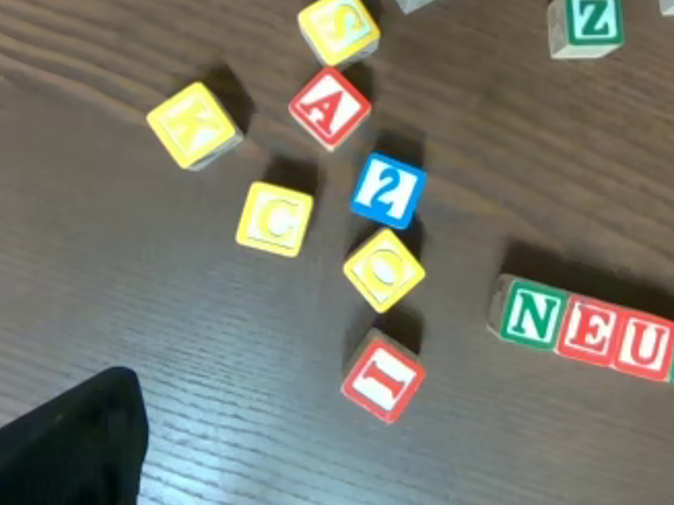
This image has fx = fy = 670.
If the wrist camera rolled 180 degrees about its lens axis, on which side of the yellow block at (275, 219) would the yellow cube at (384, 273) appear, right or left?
left

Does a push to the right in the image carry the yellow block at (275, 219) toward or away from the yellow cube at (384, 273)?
toward

